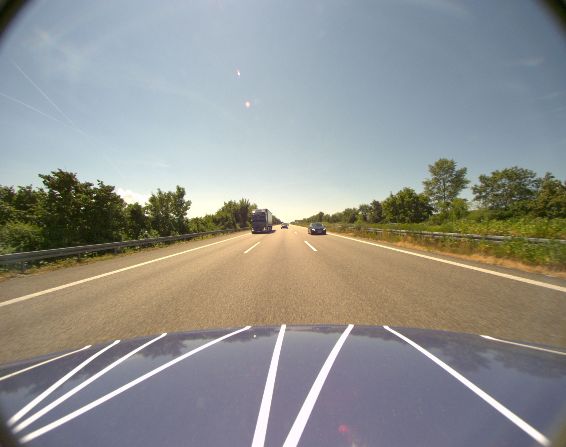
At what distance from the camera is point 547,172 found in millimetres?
26419

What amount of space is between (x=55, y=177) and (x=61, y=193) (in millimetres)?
936

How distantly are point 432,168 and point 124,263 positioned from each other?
5729cm

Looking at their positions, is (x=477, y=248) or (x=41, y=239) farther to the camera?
(x=41, y=239)

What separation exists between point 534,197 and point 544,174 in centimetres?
309

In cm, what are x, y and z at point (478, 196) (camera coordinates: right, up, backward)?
(2989, 455, -3057)

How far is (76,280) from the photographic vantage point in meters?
6.63

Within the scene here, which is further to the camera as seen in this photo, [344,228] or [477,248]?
[344,228]

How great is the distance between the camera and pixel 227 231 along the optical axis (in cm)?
3325

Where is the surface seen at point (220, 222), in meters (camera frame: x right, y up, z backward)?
(-12.91, 0.57, -40.19)

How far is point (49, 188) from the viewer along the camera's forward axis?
1138 centimetres

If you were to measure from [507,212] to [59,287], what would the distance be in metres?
42.6

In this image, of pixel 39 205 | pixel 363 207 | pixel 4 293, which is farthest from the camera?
pixel 363 207

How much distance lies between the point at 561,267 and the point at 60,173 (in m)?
21.5

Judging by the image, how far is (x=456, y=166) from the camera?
42832mm

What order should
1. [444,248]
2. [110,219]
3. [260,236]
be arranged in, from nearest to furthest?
[444,248] → [110,219] → [260,236]

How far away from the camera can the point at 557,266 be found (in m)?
5.17

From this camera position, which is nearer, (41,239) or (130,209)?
(41,239)

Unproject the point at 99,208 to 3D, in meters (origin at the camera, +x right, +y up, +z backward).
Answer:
(-13.34, 1.26, -14.40)

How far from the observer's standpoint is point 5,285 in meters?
6.32

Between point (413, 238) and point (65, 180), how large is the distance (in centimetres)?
2171

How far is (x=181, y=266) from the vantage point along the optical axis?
8339 millimetres

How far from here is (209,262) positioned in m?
8.82
